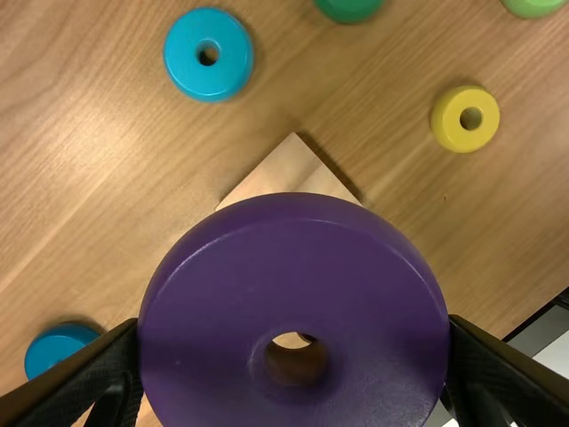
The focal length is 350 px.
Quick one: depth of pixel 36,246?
283 millimetres
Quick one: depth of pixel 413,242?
293 millimetres
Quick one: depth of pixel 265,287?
74 millimetres
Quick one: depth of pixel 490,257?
300 millimetres
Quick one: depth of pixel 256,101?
266 millimetres
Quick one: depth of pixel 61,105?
260 millimetres
